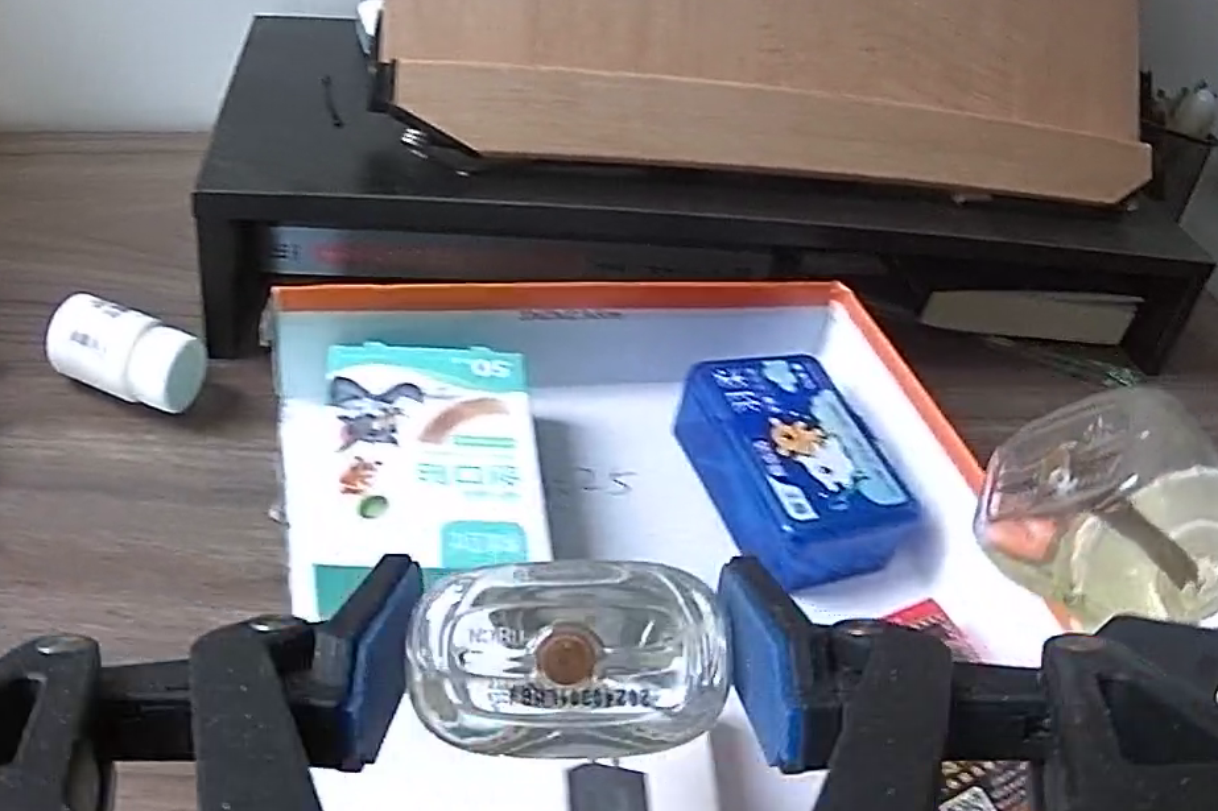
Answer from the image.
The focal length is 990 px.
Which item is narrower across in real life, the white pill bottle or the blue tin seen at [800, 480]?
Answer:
The white pill bottle.
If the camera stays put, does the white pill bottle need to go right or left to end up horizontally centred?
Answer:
Right.
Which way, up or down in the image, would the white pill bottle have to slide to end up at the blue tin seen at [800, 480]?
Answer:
Down.
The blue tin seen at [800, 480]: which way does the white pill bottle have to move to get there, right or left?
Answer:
Right.
